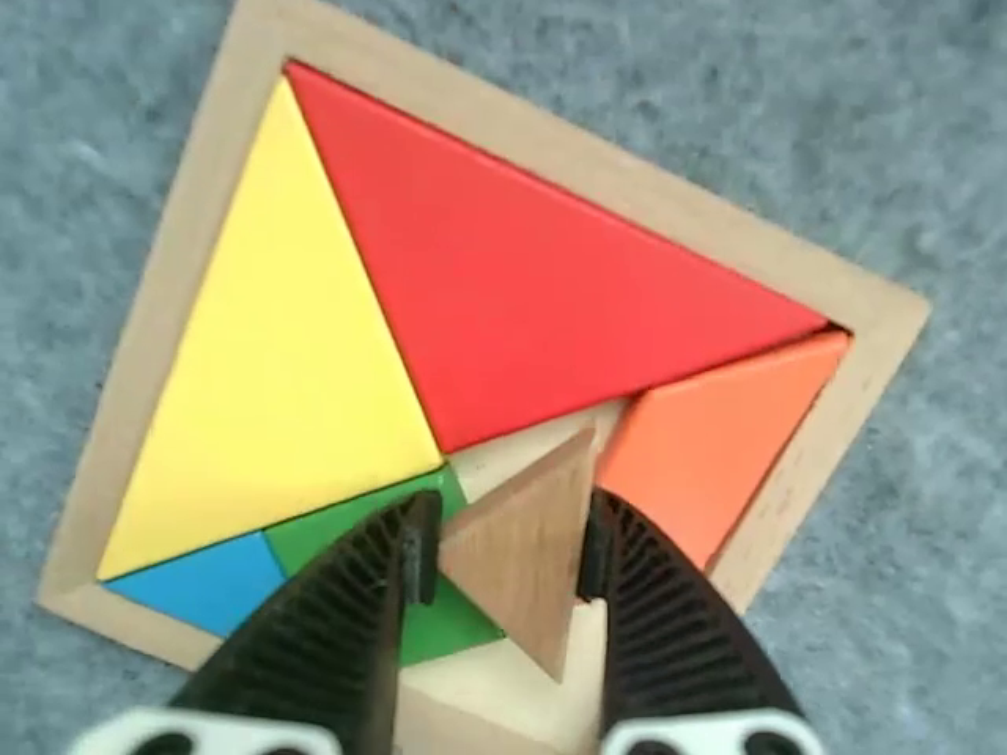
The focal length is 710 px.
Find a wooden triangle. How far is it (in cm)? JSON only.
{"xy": [532, 573], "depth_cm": 11.2}
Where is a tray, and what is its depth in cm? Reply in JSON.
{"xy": [192, 238], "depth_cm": 12.0}
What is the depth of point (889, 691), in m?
0.14
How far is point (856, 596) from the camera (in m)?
0.14
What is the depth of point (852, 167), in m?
0.12
